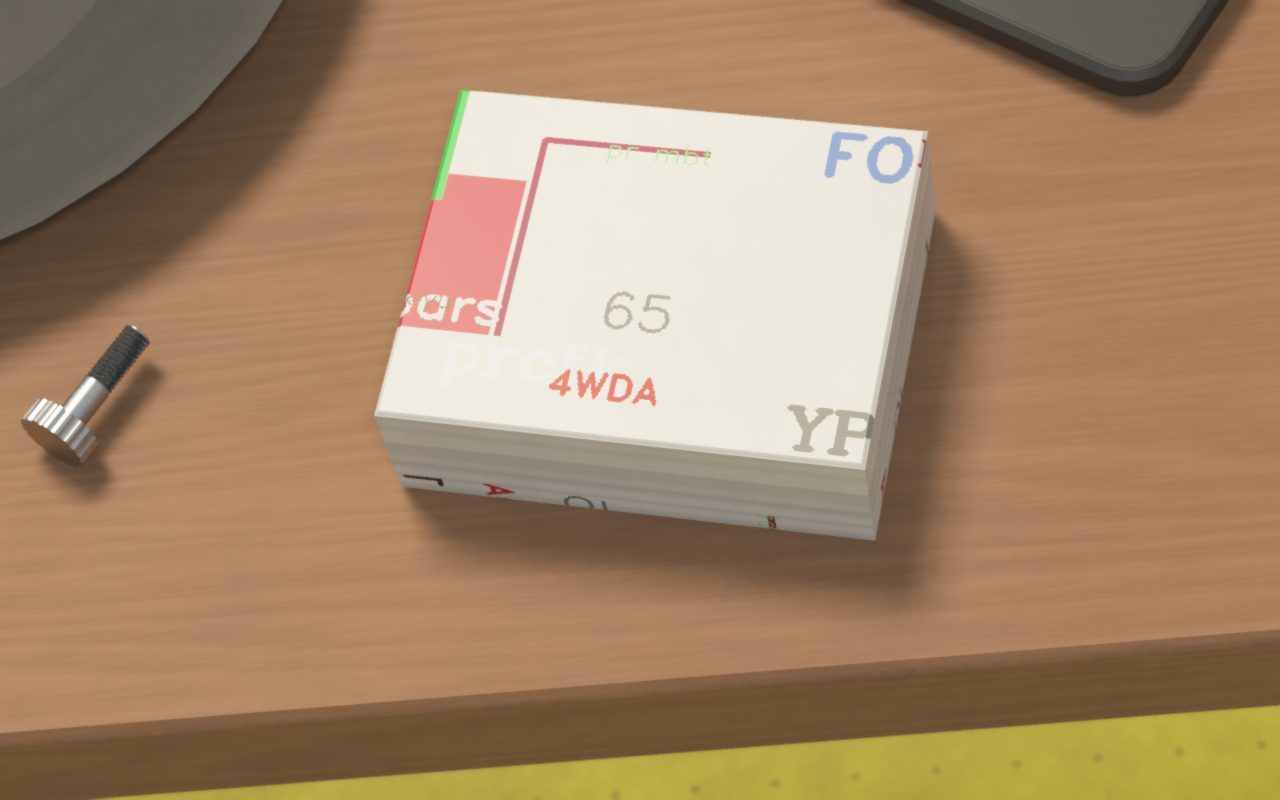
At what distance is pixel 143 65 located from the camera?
699 millimetres

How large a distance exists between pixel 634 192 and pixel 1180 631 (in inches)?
5.05

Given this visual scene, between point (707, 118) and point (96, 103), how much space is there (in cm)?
12.6

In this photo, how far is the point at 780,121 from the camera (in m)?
0.655

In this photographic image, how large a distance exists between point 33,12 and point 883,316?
0.202m

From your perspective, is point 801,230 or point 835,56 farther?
point 835,56

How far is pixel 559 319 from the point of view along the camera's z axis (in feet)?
2.096

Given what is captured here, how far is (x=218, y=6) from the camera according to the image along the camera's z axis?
70.1 cm

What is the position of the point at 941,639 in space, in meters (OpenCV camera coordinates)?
(0.054, 0.043, 0.628)

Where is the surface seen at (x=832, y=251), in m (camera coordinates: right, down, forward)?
(0.035, -0.027, 0.639)

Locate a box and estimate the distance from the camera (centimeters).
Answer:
(662, 313), 63.7 centimeters

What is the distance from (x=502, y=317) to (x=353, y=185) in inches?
2.67

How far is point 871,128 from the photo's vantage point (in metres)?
0.651

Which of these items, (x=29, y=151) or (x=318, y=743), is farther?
(x=29, y=151)

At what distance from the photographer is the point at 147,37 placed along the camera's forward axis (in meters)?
0.705

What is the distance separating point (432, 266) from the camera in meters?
0.648

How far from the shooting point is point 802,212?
2.112 ft

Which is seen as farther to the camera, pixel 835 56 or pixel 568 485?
pixel 835 56
